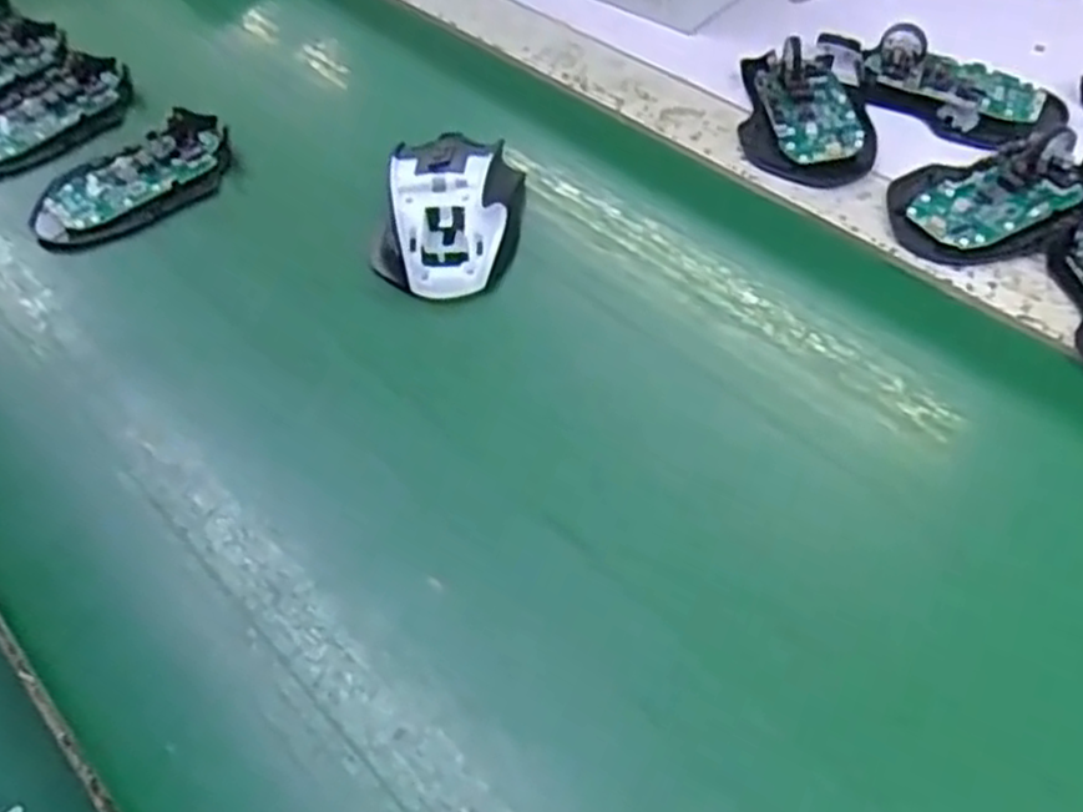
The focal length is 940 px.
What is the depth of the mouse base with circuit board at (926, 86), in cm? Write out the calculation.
Opposite edges: (821, 33), (1029, 134)
True size ≈ 13.4 cm
Apparent size = √((1029 − 821)² + (134 − 33)²) = 231 px
Depth = focal length × true size / apparent size = 940 × 13.4 / 231 = 54.5 cm
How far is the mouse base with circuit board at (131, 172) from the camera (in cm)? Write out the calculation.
Opposite edges: (37, 241), (227, 127)
True size ≈ 12.6 cm
Apparent size = √((227 − 37)² + (241 − 127)²) = 222 px
Depth = focal length × true size / apparent size = 940 × 12.6 / 222 = 53.4 cm
